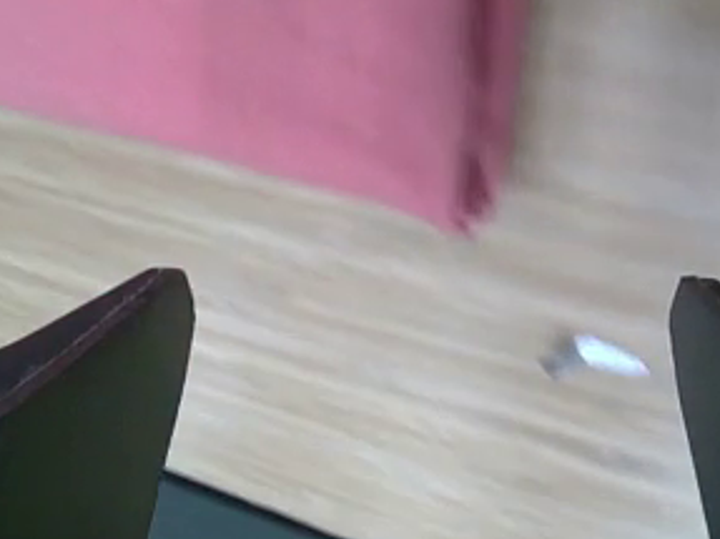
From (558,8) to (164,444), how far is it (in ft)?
0.365

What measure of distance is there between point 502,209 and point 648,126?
4.0 centimetres

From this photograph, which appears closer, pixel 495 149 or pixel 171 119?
pixel 495 149

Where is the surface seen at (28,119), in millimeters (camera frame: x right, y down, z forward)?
(-94, -43, 284)

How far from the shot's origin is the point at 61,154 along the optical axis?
0.285 meters

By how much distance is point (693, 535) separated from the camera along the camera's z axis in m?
0.241

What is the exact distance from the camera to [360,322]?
0.260 meters

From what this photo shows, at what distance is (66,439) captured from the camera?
0.348 feet

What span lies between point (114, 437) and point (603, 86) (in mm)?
120

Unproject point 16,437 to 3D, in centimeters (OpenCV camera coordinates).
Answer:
(-3.1, 1.5, 9.4)

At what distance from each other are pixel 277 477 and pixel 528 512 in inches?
3.30

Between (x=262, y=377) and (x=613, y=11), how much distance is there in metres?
0.154

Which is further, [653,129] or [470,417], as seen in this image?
[470,417]

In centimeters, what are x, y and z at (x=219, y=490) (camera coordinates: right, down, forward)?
(-4.4, 7.0, 32.9)

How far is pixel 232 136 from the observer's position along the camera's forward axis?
0.750 ft

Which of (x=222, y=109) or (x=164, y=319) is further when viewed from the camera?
(x=222, y=109)

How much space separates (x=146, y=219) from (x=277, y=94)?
3.10 inches

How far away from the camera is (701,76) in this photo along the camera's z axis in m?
0.182

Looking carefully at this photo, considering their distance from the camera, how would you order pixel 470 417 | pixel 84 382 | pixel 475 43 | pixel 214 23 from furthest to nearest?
1. pixel 470 417
2. pixel 214 23
3. pixel 475 43
4. pixel 84 382

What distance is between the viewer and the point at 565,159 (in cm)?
20.5

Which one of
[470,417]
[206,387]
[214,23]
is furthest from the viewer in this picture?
[206,387]

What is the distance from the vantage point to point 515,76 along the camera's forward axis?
0.653 feet

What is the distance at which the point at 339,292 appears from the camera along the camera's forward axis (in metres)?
0.258
